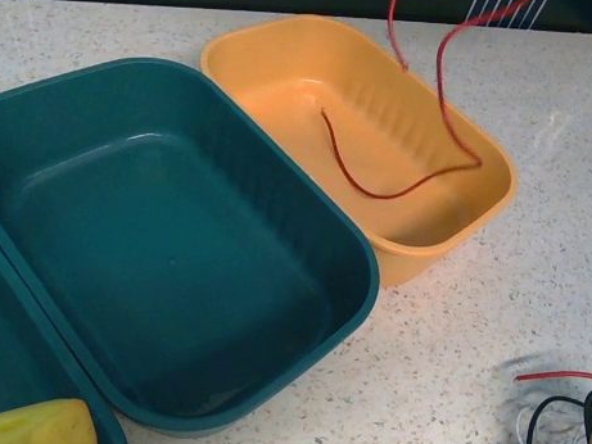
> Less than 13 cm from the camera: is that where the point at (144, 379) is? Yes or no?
no
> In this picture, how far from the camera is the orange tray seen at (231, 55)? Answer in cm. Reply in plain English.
It's 41.1 cm away.
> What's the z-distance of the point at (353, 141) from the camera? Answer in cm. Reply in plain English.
It's 45.0 cm away.
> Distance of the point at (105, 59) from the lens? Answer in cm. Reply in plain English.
About 45.8 cm.
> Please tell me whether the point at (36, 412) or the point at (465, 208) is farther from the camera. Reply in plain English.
The point at (465, 208), by depth.
